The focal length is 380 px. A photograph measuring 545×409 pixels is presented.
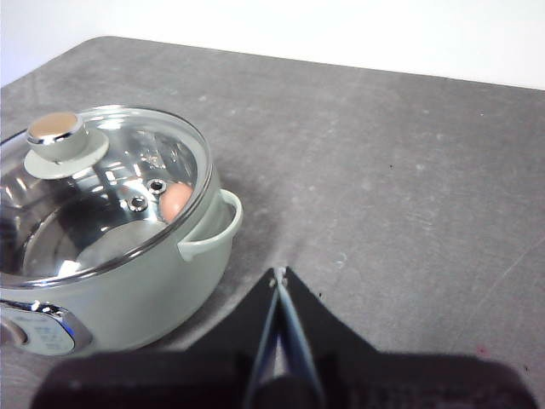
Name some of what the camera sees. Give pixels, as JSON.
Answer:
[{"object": "reddish-brown egg", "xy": [174, 204]}]

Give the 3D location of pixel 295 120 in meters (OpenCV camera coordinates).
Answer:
(0.028, -0.140, 0.646)

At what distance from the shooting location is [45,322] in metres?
0.29

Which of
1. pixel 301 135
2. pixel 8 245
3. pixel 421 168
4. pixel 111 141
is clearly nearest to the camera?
pixel 8 245

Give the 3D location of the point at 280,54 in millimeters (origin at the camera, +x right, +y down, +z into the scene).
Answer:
(3, -317, 823)

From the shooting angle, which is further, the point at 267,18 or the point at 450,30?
the point at 267,18

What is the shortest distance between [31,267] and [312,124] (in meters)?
0.44

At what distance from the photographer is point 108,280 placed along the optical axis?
11.27 inches

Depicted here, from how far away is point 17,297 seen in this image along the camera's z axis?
0.923 feet

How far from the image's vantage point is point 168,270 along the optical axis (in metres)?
0.32

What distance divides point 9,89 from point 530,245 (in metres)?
0.96

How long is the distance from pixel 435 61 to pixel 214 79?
0.42 m

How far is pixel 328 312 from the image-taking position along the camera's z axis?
95 millimetres

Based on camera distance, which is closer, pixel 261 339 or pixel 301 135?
pixel 261 339

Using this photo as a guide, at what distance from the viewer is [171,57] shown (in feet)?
2.81

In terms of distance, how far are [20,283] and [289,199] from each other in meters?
0.32

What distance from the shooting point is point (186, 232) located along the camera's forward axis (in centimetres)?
31.9

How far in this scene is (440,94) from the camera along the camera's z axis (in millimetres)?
676
